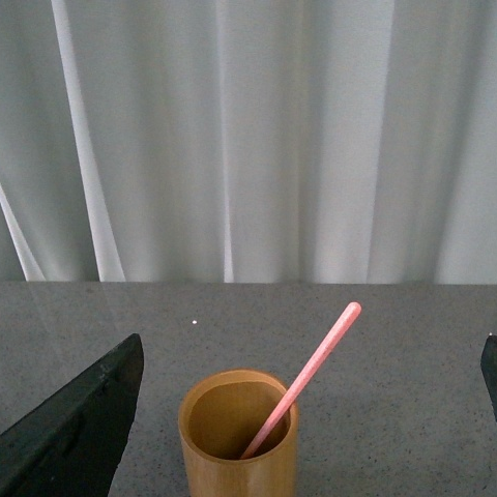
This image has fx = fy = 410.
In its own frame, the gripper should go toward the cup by 0.042m to the left and 0.190m down.
